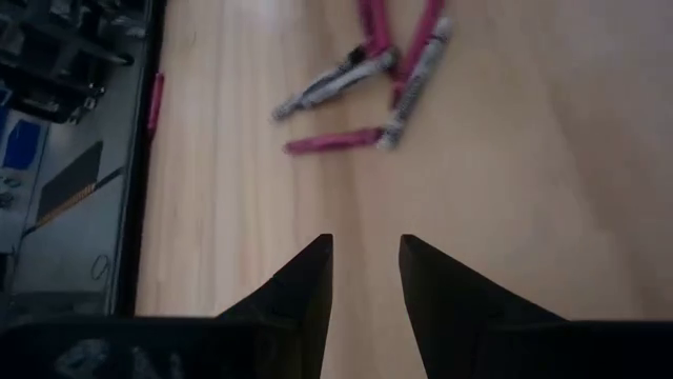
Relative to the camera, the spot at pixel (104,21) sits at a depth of 335.3 centimetres.
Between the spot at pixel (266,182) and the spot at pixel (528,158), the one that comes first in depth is the spot at pixel (528,158).
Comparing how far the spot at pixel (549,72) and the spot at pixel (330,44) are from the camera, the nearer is the spot at pixel (549,72).
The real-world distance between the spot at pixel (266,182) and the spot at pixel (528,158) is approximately 17.9 centimetres.
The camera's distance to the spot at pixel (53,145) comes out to 380.9 centimetres.
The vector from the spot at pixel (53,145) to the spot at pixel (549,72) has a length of 496.2 centimetres.
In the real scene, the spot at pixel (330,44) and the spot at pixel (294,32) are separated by 5.0 centimetres, point to point.
